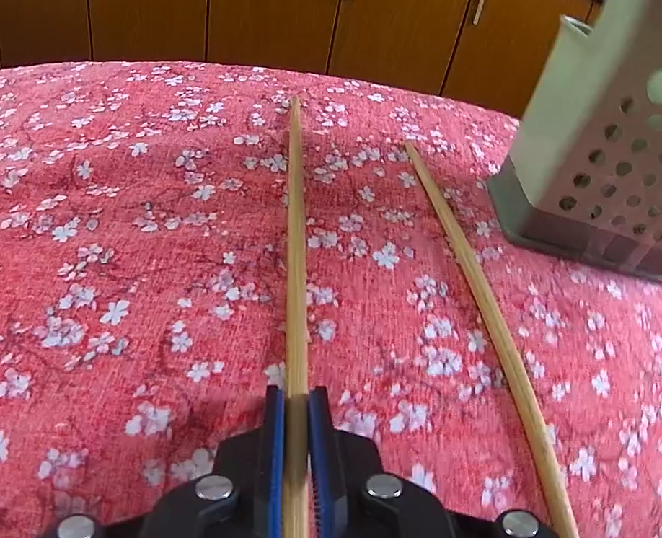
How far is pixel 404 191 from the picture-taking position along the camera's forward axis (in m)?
0.208

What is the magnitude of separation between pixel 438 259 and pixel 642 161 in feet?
0.358

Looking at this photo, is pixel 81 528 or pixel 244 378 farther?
pixel 244 378

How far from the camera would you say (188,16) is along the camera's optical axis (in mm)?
1090

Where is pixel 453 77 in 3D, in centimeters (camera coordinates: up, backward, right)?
(61.0, -128.7, 39.7)

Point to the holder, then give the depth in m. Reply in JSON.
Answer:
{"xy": [647, 142], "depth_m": 0.152}

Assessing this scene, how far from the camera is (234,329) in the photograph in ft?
0.452

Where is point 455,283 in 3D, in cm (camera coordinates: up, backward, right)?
(-0.6, -17.3, 5.0)

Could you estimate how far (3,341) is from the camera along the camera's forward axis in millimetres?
114

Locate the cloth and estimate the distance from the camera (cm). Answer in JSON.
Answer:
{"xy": [6, 272], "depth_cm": 13.2}

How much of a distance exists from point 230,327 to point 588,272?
0.586 feet

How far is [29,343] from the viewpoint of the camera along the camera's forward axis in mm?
116

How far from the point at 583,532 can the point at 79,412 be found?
0.163 metres

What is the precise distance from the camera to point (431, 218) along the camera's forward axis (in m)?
0.199

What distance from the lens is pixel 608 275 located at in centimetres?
20.6

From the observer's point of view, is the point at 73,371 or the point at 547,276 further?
the point at 547,276

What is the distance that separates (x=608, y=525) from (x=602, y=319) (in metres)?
0.096

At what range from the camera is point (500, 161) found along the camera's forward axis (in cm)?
24.9

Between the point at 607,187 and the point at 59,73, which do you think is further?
the point at 59,73
